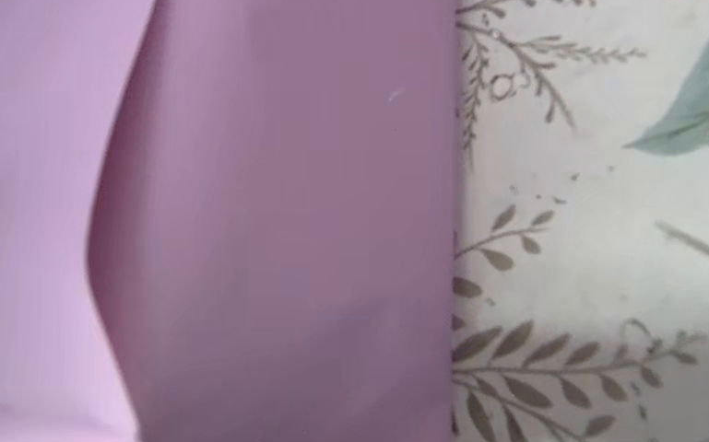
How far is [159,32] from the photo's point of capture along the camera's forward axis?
9.2cm

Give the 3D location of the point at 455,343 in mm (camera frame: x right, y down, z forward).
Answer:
(20, 23, 130)

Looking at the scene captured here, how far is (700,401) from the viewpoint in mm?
101

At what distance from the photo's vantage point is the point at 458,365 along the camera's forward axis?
0.129 metres

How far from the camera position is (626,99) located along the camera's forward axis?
0.391 feet

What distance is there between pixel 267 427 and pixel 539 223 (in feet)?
0.208

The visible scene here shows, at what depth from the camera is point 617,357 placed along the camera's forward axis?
4.32 inches

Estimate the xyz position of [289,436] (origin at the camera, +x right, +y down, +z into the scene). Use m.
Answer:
(-0.011, 0.032, 0.101)

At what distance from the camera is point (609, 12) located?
0.125 m

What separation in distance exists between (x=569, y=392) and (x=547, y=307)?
0.048 feet

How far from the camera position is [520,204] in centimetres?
12.8

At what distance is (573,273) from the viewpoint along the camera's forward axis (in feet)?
0.386

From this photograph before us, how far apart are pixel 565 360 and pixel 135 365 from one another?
7.4cm

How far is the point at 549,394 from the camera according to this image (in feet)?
0.380

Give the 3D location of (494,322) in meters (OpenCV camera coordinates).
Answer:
(0.027, 0.018, 0.126)
